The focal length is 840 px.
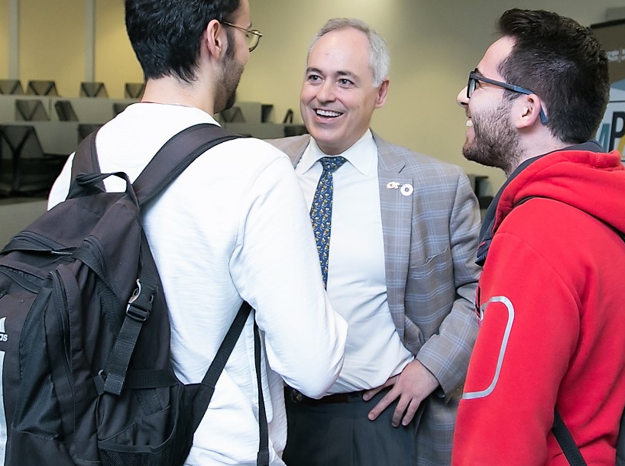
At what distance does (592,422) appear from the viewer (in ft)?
3.39

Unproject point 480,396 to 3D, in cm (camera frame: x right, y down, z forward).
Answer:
(20, 20, 100)

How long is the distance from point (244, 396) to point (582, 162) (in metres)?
0.53

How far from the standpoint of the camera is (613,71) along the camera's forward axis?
6.20 meters

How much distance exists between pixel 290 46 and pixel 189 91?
12.0 meters

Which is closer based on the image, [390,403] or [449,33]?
[390,403]

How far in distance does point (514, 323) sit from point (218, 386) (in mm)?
387

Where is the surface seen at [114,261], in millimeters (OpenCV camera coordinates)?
(-234, 34, 998)

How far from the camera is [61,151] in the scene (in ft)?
34.6

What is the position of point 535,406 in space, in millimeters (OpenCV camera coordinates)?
(263, 204, 969)

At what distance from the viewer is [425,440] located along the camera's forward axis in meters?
1.78

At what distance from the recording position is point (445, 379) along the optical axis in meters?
1.70

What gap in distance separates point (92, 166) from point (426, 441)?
0.99 meters

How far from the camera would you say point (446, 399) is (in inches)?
69.4

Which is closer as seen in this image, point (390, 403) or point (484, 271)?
point (484, 271)

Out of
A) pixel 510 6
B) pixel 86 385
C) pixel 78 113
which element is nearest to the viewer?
pixel 86 385

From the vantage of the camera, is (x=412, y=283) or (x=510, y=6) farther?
(x=510, y=6)

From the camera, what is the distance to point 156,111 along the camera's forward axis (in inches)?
45.0

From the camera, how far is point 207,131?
1105 mm

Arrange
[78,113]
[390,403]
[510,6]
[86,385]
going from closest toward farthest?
1. [86,385]
2. [390,403]
3. [510,6]
4. [78,113]

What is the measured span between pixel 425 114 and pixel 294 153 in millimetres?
8716

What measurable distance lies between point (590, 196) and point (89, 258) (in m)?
0.60

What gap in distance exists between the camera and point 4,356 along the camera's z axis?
3.11 feet
